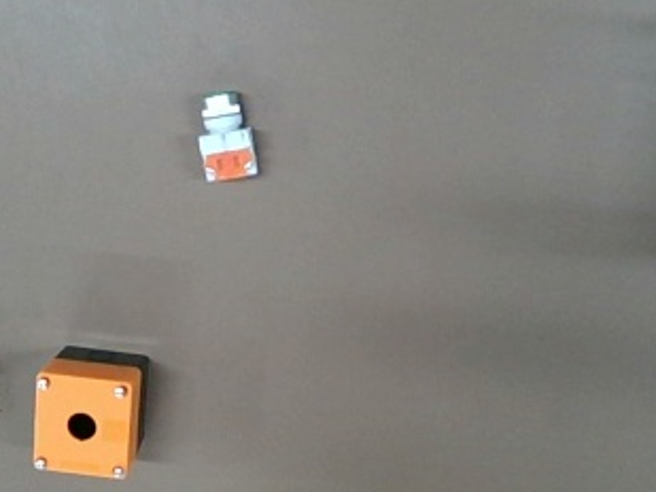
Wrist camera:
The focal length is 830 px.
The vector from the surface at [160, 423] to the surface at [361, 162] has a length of 26.5 cm.
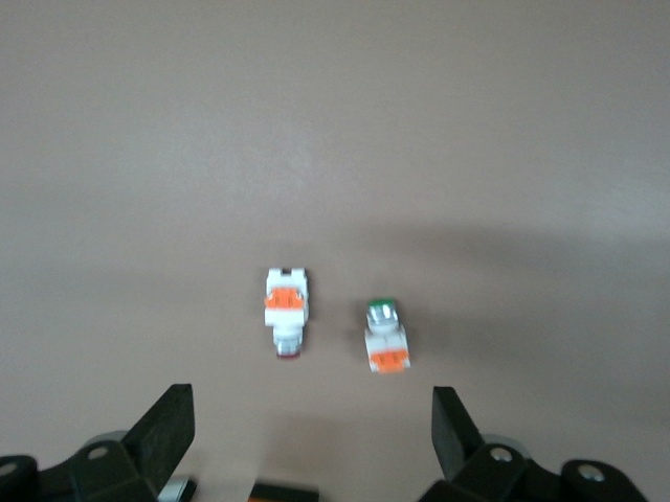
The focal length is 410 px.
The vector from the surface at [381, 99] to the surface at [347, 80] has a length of 3.7 cm.
